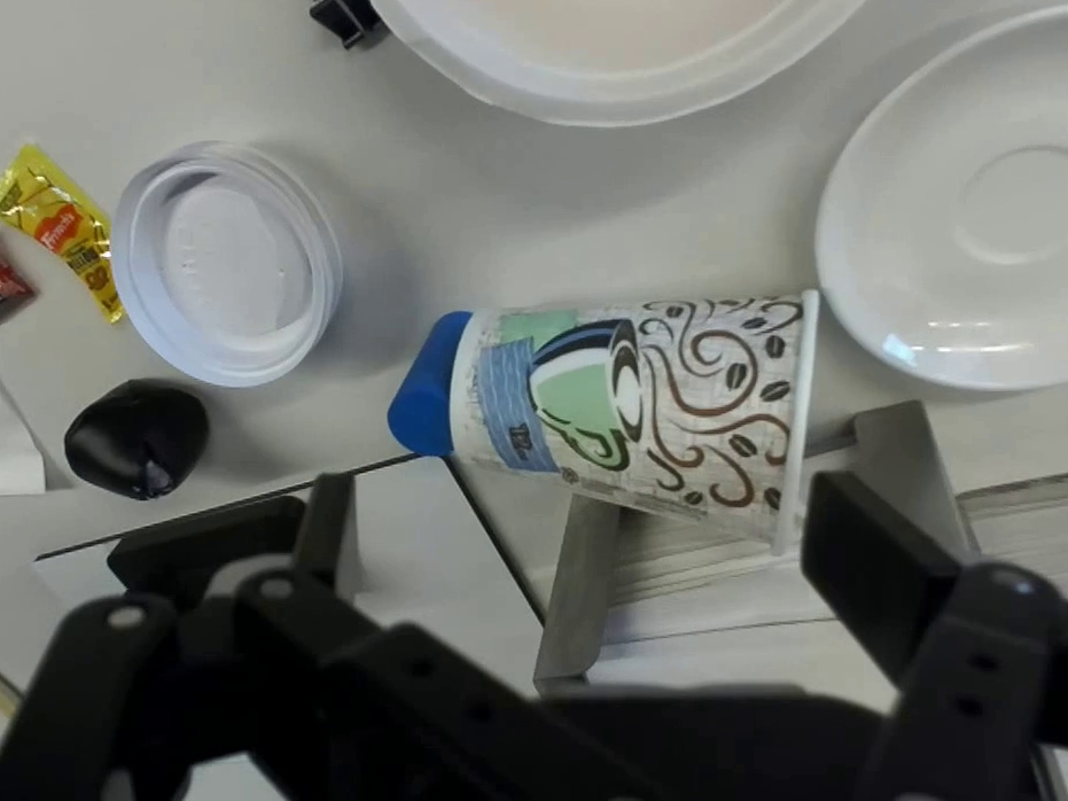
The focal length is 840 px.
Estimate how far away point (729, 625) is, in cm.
29.4
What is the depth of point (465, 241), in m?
0.330
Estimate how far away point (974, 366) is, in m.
0.291
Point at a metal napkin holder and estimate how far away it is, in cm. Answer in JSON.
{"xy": [584, 595], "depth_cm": 31.1}
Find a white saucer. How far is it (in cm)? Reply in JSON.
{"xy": [940, 192], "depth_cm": 27.4}
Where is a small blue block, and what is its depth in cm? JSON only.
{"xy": [427, 390], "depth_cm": 29.5}
